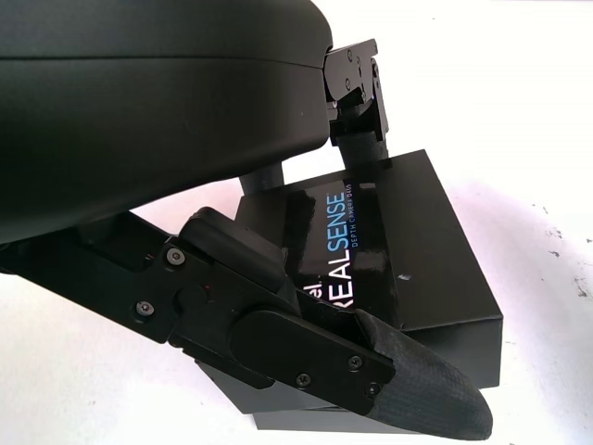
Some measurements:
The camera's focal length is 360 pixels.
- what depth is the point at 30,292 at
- 21.9 cm
